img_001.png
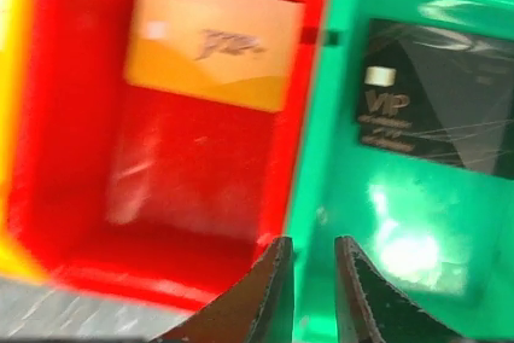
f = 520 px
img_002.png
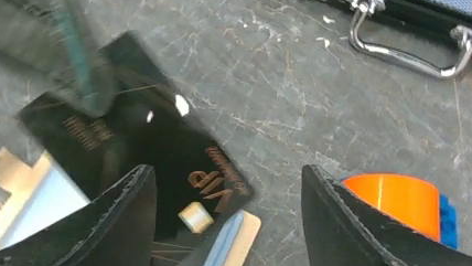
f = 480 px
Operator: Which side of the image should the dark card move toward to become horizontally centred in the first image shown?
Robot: left
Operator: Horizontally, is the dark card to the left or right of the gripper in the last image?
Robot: left
